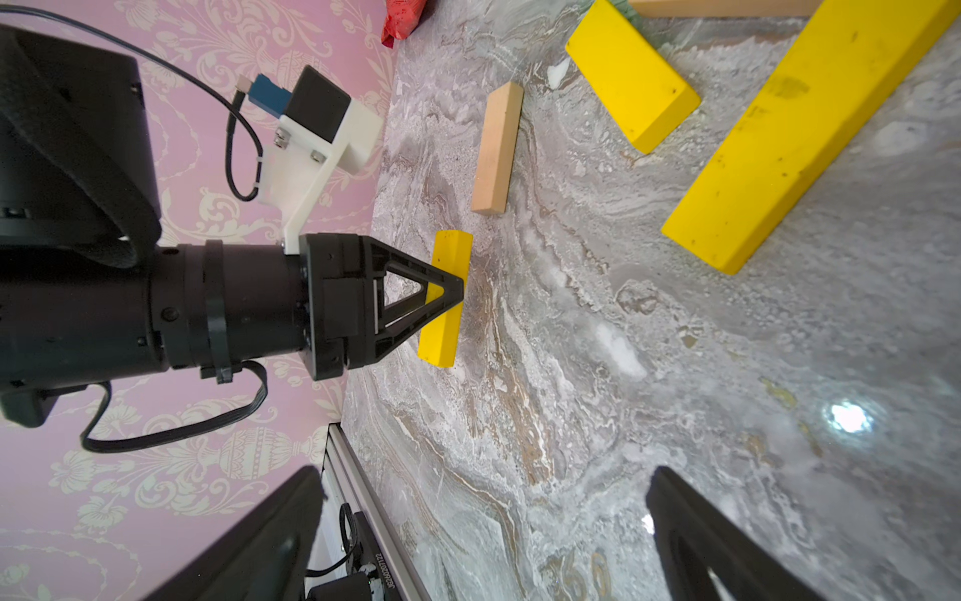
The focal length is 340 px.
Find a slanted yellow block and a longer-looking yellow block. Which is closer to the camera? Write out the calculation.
Slanted yellow block: pixel (642, 90), depth ≈ 16.2 cm
Longer-looking yellow block: pixel (862, 42), depth ≈ 10.2 cm
Depths: 10.2 < 16.2
Answer: longer-looking yellow block
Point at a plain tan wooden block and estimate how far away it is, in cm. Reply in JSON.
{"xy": [502, 117], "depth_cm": 25.2}
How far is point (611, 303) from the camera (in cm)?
17.7
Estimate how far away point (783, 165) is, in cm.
11.4
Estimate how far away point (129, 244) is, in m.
0.134
